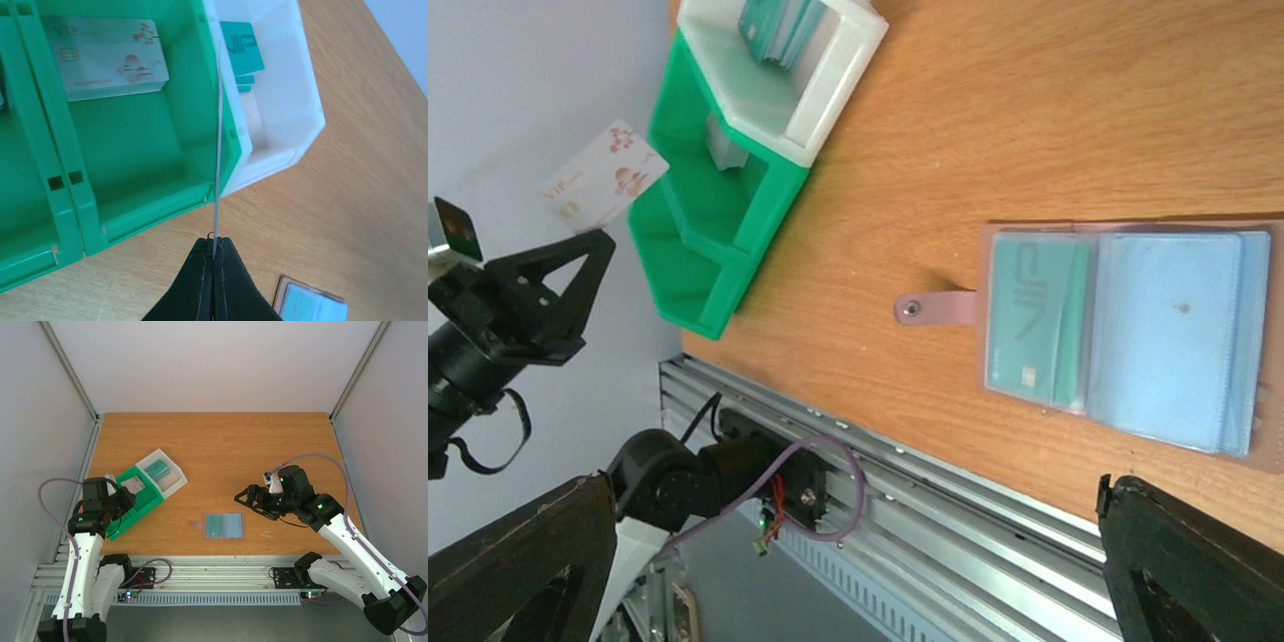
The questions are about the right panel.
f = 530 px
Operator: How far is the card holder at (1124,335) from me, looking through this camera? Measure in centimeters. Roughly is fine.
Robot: about 25 centimeters
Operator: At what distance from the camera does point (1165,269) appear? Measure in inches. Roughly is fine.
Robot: about 9 inches
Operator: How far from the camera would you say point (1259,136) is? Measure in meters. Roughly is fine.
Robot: about 0.21 meters
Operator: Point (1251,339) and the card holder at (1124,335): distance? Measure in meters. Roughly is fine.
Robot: about 0.05 meters
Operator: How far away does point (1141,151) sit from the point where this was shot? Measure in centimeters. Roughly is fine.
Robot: about 25 centimeters
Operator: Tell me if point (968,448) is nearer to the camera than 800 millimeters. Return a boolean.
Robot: true
